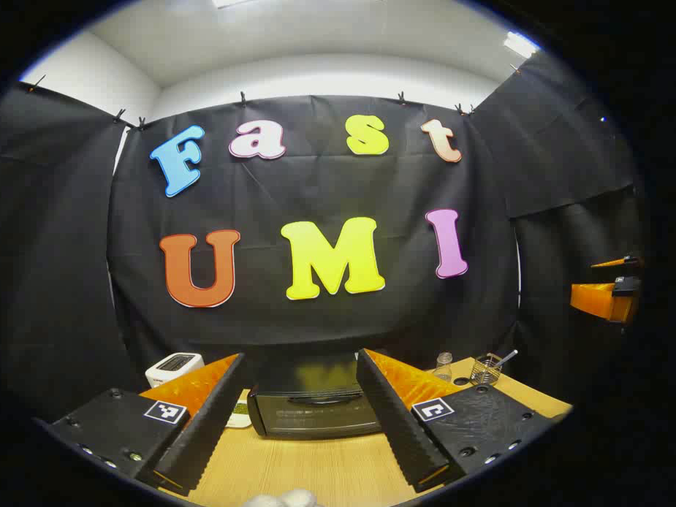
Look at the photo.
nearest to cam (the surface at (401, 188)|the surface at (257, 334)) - The surface at (257, 334).
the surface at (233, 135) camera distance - 75.1 cm.
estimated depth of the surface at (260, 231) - 74.3 cm.
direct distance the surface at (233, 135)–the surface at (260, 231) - 47.7 cm.
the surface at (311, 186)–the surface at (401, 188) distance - 33.7 cm.
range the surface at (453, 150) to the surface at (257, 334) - 114.0 cm.
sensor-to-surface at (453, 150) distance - 85.4 cm.
